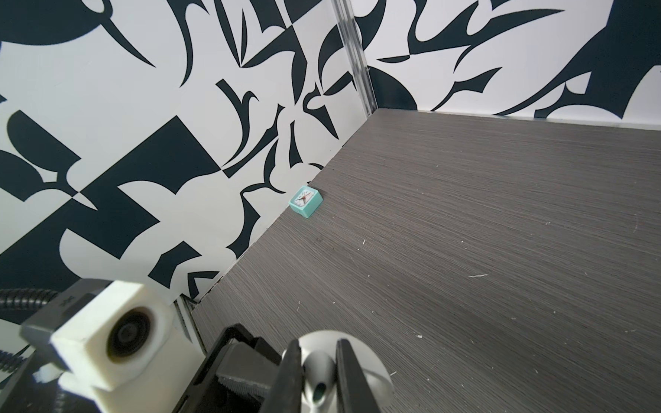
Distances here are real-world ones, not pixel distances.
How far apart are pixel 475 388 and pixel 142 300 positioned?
1.129 feet

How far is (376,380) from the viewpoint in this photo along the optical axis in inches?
4.25

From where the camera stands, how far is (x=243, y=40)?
20.61 inches

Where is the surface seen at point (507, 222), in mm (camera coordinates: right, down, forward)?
(271, 23, 394)

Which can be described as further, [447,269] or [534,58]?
[534,58]

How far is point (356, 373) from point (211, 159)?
0.568m

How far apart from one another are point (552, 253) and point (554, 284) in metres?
0.042

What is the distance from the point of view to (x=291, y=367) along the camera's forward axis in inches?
2.98

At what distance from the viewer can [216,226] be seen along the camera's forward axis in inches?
23.55

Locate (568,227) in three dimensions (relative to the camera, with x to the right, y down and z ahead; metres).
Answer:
(0.327, 0.028, 0.358)

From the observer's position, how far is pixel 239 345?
14.8 centimetres

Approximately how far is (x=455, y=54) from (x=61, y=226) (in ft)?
2.691

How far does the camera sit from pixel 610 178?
37.9 cm

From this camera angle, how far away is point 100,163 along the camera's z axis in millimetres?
423

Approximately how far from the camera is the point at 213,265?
0.621 metres

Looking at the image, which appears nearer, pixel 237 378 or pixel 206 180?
pixel 237 378

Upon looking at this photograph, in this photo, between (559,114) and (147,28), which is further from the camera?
(559,114)
